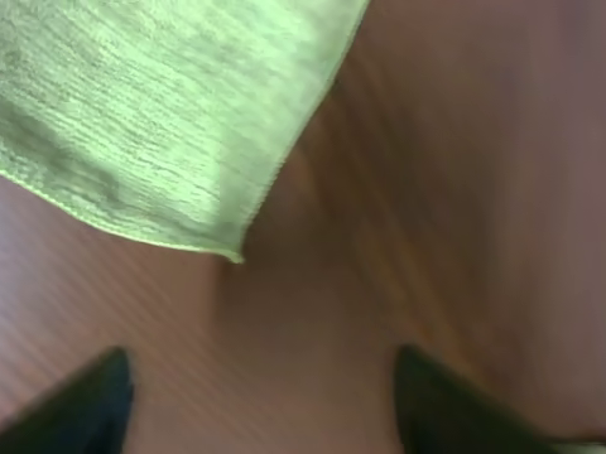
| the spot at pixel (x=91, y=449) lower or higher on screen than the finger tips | Lower. |
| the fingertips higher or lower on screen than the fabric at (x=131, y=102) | Lower. |
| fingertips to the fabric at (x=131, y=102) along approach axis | 0.094 m. |
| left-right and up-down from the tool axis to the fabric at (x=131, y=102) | 0.050 m to the left and 0.048 m up. |
